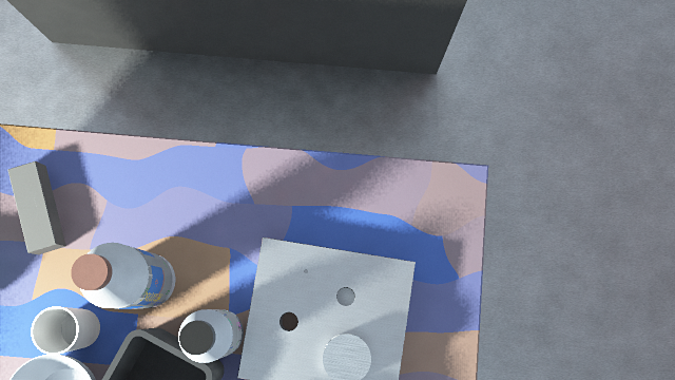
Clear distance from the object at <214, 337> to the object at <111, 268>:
1.7 inches
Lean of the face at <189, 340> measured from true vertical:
90°
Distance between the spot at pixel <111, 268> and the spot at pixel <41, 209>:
8.0 inches
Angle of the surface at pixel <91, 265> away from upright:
90°
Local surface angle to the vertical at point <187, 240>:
90°
